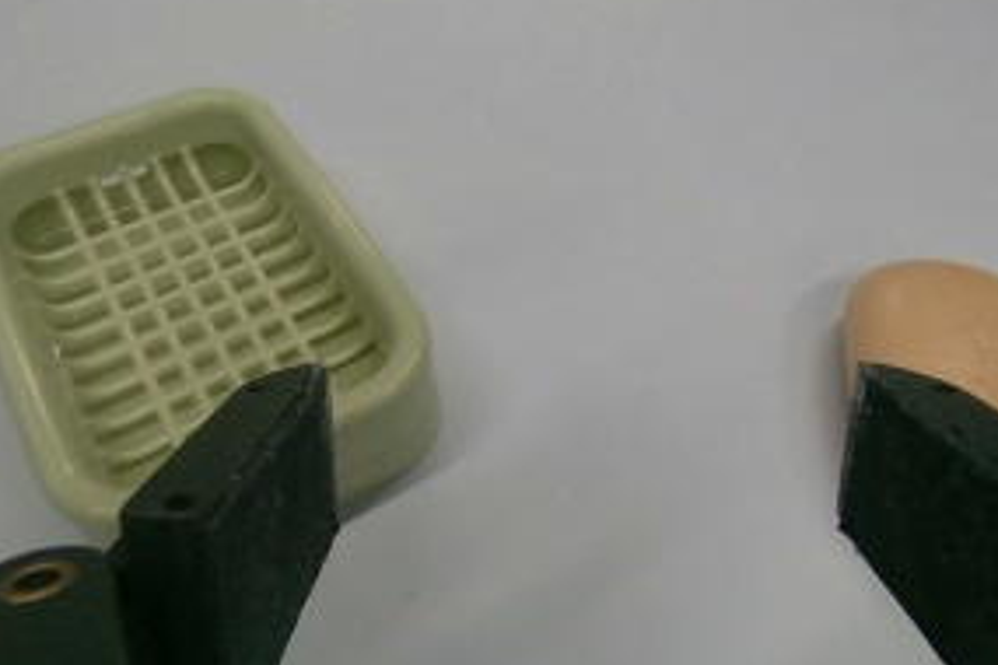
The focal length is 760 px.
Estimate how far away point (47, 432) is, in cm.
15.1
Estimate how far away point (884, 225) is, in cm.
24.3
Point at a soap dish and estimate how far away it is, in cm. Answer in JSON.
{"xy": [176, 271], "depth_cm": 19.5}
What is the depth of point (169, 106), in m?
0.209
